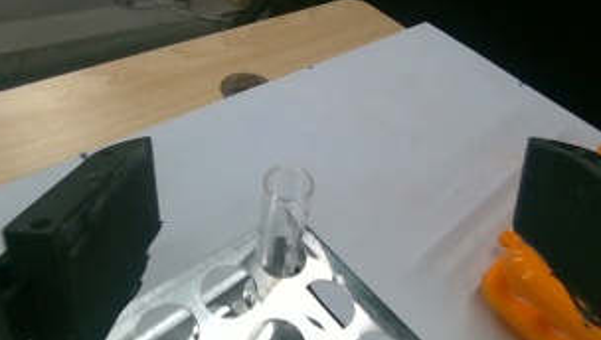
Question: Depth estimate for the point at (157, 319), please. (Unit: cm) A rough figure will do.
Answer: Its depth is about 13 centimeters.

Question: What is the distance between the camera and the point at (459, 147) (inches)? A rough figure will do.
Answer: Estimated at 14 inches.

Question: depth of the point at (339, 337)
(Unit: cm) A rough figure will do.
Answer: I'd say 14 centimeters.

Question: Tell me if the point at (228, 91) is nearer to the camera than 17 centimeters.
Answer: No.

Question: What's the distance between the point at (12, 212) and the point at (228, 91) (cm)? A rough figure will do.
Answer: My estimate is 19 centimeters.

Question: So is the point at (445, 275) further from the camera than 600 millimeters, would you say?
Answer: No.

